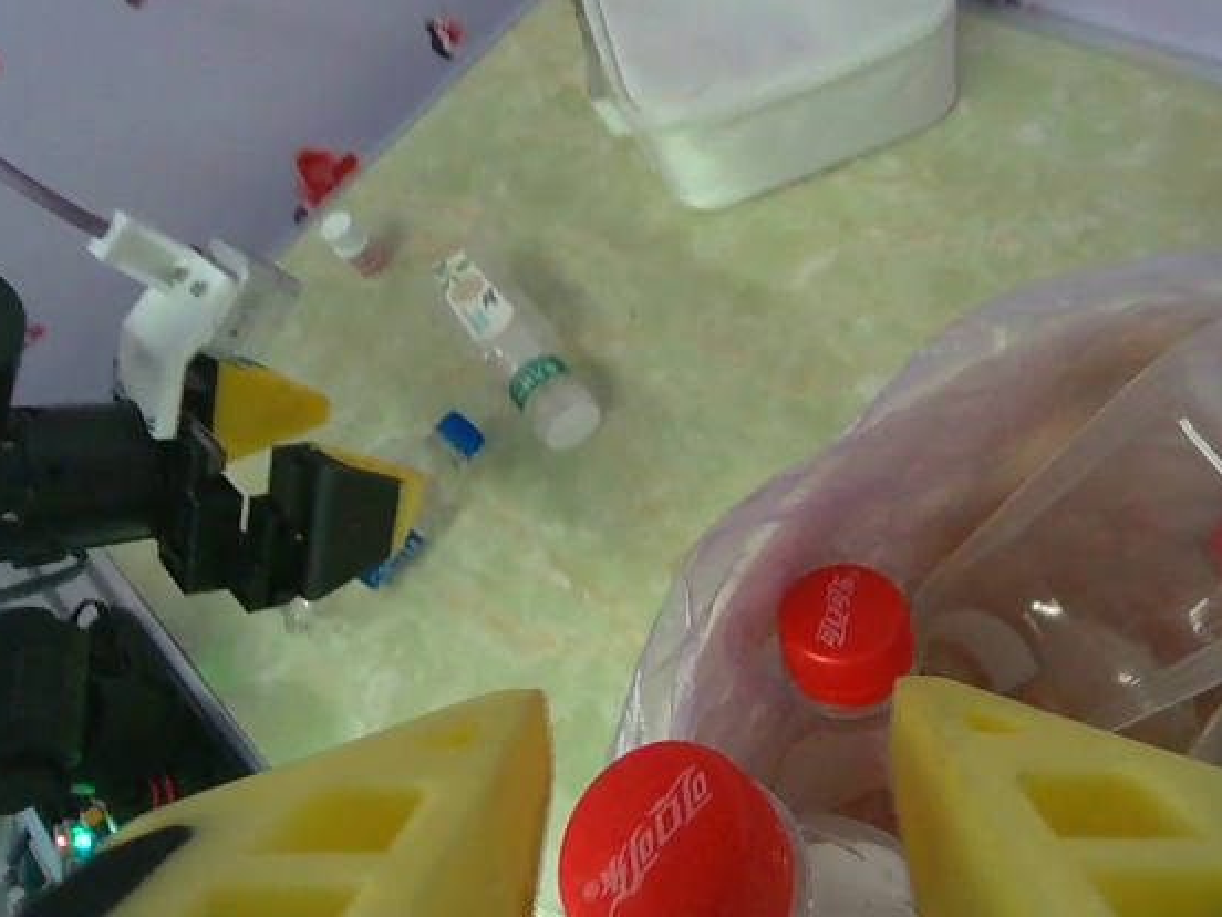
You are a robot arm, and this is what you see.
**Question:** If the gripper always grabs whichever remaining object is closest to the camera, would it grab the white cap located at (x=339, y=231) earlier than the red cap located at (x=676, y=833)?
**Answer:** no

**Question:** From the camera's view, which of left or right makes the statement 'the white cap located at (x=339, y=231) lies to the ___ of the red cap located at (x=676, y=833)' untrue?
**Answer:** right

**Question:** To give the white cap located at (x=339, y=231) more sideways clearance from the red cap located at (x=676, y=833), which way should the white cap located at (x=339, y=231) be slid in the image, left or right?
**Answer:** left

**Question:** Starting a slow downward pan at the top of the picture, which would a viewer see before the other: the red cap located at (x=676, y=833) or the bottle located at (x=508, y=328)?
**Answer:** the bottle

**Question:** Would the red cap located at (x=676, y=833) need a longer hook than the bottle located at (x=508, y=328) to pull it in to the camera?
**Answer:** no

